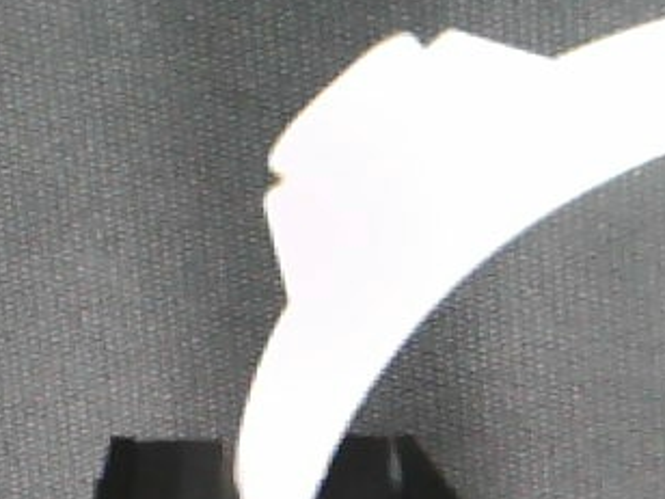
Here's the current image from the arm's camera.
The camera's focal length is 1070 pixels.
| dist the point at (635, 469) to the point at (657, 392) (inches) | 0.7 |
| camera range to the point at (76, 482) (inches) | 9.7 |
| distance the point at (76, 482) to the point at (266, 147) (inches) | 3.5 |
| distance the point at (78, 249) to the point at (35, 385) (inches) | 1.3 |
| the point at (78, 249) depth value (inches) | 9.4 |
